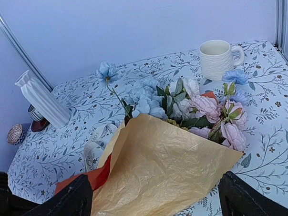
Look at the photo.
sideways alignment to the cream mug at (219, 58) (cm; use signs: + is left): -17
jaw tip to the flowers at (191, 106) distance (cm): 25
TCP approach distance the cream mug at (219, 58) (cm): 33
